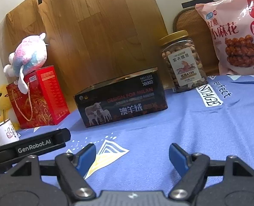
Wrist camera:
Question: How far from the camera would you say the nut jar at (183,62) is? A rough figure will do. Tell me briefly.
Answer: Somewhere near 38cm.

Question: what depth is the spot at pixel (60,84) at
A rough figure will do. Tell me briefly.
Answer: The depth is 59cm.

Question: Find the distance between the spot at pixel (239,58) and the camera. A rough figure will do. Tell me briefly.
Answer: 32cm or so.

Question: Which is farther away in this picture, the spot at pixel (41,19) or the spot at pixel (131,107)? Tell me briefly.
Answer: Probably the spot at pixel (41,19).

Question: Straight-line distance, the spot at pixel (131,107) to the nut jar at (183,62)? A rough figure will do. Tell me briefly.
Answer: About 18cm, straight-line.

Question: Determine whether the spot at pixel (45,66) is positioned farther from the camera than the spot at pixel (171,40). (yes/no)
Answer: Yes

